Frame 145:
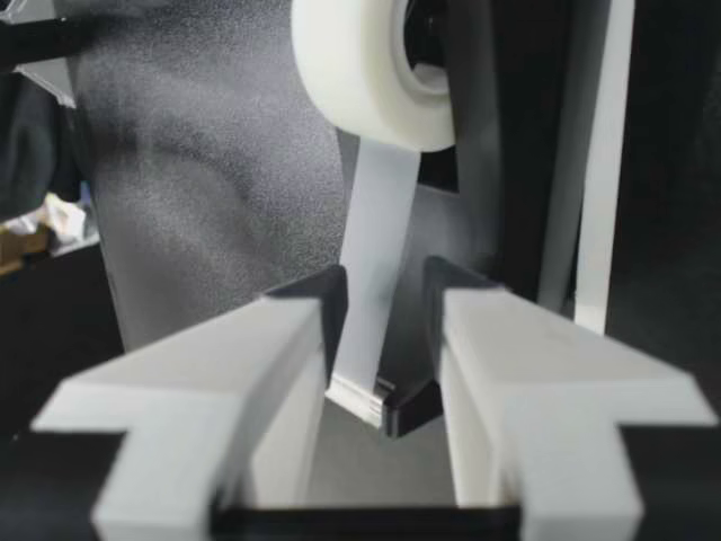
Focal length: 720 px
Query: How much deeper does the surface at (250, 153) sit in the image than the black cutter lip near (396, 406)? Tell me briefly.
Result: The gap is 113mm.
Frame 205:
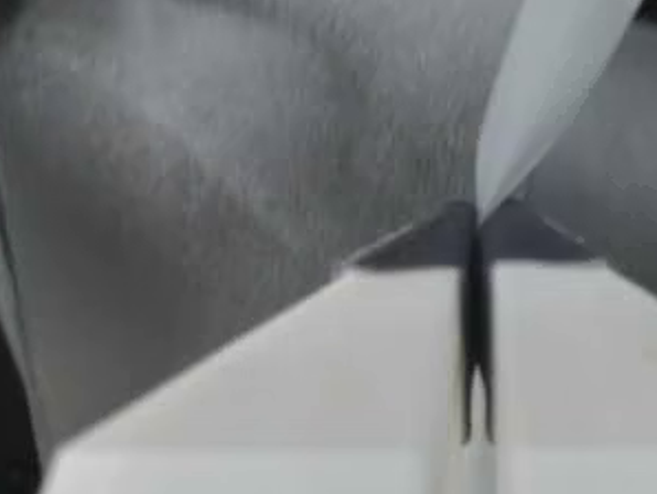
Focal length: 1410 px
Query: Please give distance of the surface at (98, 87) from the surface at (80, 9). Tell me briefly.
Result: ~20mm
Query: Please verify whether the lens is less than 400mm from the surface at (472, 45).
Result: yes
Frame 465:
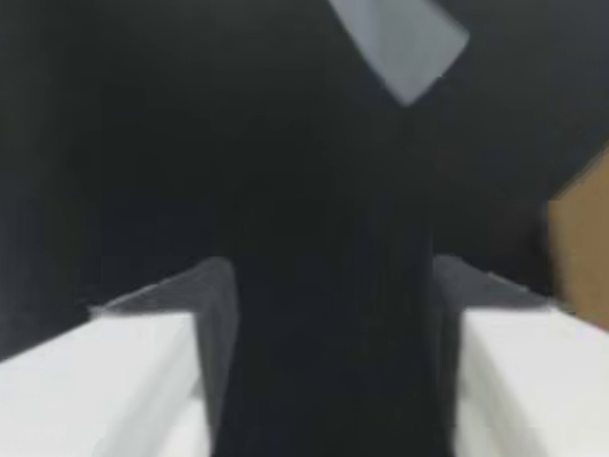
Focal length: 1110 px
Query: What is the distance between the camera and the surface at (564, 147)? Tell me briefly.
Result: About 387mm from the camera.
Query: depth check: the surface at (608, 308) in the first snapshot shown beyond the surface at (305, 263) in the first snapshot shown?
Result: no
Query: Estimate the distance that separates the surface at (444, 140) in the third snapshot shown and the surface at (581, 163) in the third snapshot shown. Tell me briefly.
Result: 48mm
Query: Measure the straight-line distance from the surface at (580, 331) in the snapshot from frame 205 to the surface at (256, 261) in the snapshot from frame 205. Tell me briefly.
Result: My estimate is 260mm.
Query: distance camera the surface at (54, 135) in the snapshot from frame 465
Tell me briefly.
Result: 382mm from the camera.
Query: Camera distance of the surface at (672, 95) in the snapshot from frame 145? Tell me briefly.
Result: It's 153mm away.
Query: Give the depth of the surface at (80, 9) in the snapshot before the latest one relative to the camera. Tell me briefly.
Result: About 367mm from the camera.
